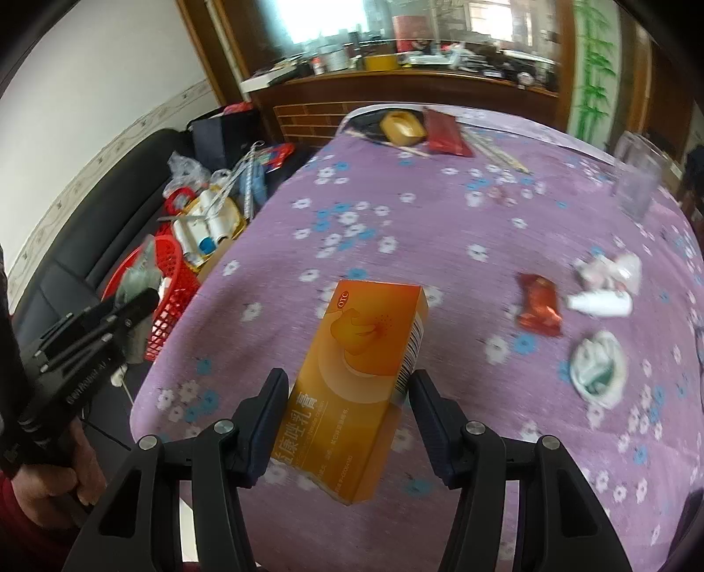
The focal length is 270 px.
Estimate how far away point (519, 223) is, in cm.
28.4
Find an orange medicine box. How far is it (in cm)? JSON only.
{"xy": [364, 374], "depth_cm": 11.2}
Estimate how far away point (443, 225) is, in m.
0.304
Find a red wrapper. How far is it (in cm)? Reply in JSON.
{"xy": [539, 303], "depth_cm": 19.8}
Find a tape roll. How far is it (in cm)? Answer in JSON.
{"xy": [403, 125], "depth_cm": 39.9}
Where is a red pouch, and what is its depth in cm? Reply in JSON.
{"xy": [445, 128], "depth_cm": 40.1}
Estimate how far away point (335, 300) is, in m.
0.138
